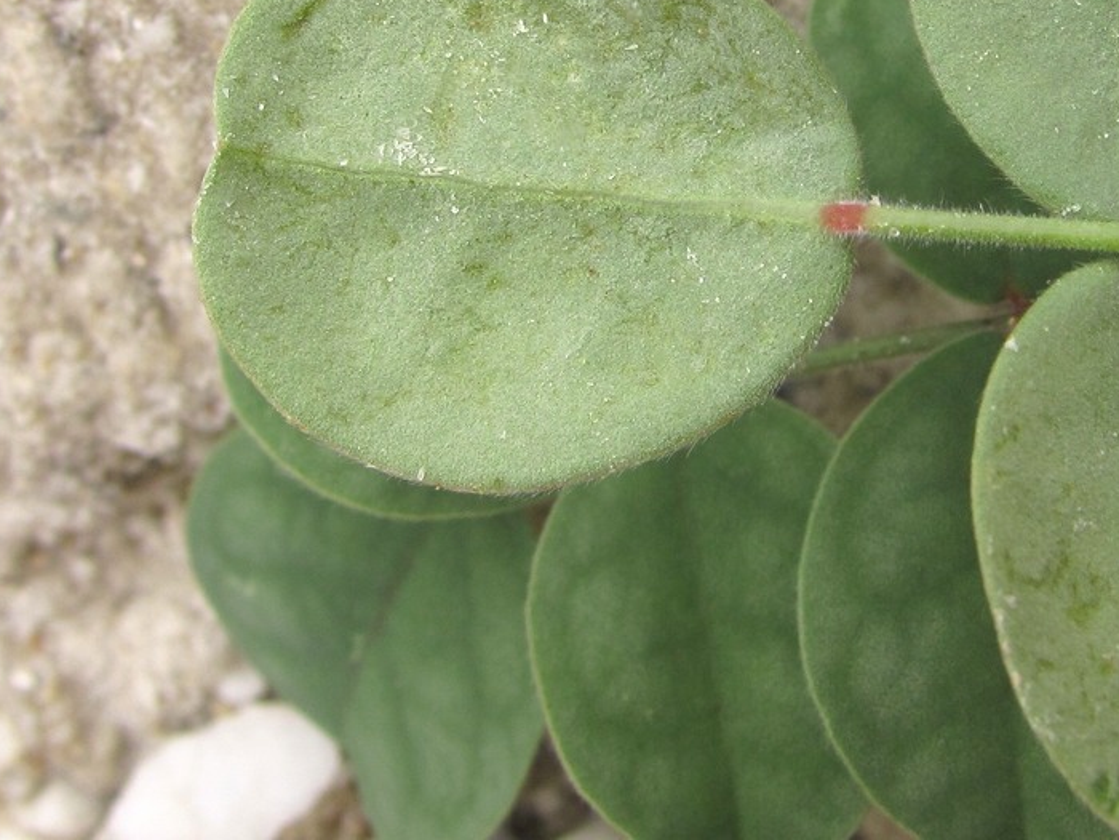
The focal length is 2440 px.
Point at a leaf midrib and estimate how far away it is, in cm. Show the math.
Pixel: (552, 192)
Endpoints: (216, 154), (816, 216)
Span in the image = √((816 − 216)² + (216 − 154)²) = 603 px
Actual span ≈ 1.6 cm
Distance from the camera = focal length × actual span / span in the image = 2440 × 1.6 / 603 = 6.5 cm
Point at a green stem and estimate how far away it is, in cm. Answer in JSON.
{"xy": [892, 346], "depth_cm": 7.8}
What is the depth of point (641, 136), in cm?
6.6
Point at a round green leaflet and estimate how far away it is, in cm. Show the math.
Pixel: (517, 192)
Endpoints: (210, 178), (852, 192)
Span in the image = √((852 − 210)² + (192 − 178)²) = 642 px
Actual span ≈ 1.7 cm
Distance from the camera = focal length × actual span / span in the image = 2440 × 1.7 / 642 = 6.5 cm
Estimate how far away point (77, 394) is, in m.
0.087
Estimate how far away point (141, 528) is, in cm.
9.2
